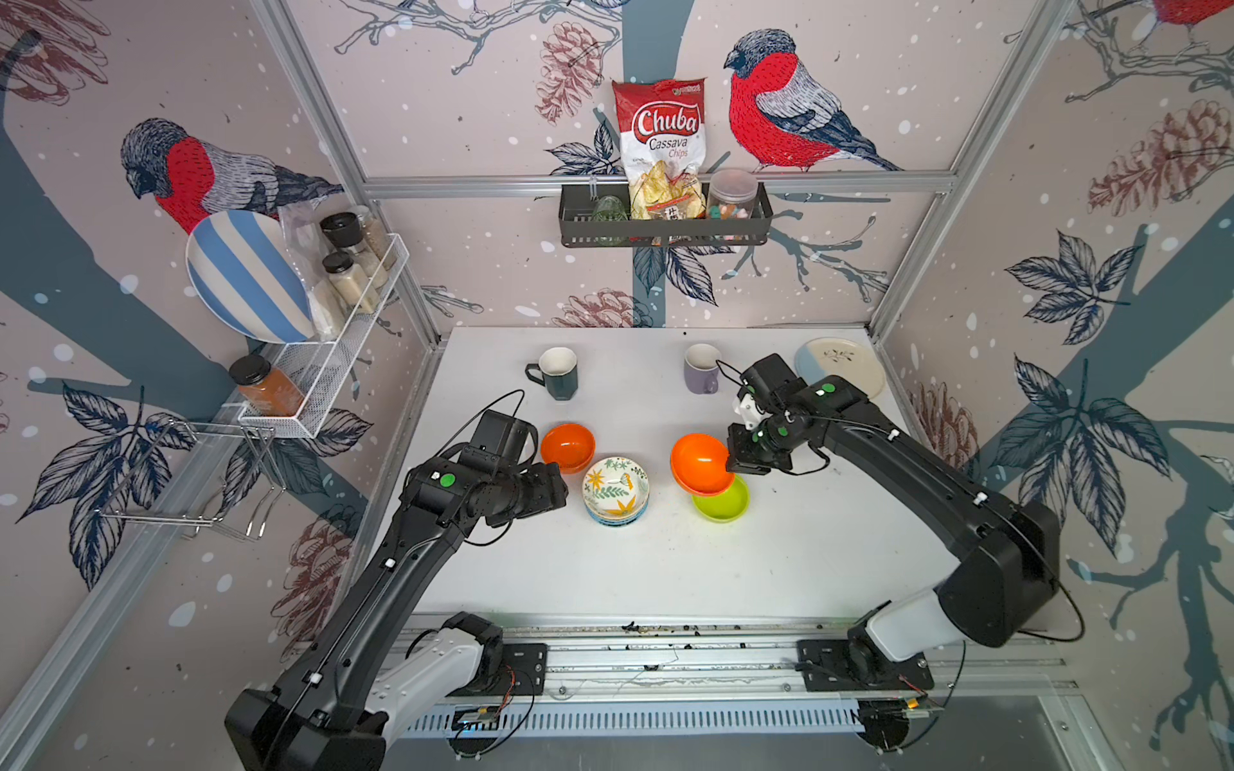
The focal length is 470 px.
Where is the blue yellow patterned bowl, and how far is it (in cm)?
(630, 520), 84.3 cm
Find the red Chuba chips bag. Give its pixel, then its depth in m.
(662, 122), 0.804 m
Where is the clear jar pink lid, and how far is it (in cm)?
(733, 193), 82.9 cm
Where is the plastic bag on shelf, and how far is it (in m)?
(303, 222), 0.723 m
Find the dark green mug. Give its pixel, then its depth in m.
(557, 367), 1.067 m
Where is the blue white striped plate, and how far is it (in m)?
(243, 264), 0.680 m
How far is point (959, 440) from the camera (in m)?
0.980
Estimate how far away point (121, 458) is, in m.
0.533
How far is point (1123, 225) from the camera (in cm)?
64.4
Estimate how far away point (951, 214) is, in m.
0.983
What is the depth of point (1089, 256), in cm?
69.1
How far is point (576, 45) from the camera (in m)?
0.795
